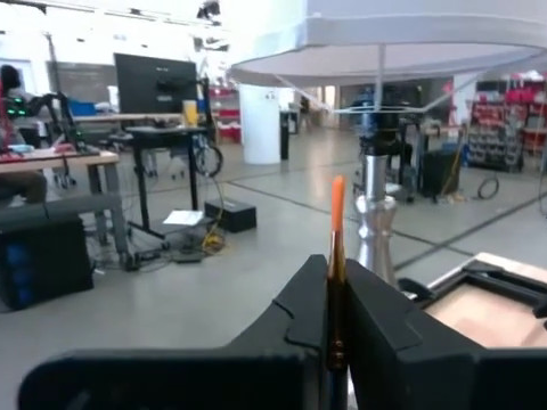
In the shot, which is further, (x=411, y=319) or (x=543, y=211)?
(x=543, y=211)

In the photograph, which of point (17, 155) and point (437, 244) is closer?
point (17, 155)

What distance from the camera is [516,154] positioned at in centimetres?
517.8

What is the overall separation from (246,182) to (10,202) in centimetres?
290.8

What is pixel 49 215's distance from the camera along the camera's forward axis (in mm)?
2327

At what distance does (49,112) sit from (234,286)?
1919 mm

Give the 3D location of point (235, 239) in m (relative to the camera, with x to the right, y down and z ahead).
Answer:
(-0.325, 0.302, 3.239)

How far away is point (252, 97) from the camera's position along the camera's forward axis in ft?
18.529

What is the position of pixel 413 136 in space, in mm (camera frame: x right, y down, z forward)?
(1767, -871, 4557)

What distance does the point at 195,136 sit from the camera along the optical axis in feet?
10.815

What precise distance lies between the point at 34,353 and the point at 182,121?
1967mm

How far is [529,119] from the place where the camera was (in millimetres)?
5255

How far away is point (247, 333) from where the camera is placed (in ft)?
0.209

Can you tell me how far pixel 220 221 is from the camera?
347.2cm

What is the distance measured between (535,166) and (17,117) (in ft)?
20.865

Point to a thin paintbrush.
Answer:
[336, 228]

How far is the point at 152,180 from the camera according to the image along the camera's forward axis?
5.168m

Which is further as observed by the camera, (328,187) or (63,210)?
(328,187)
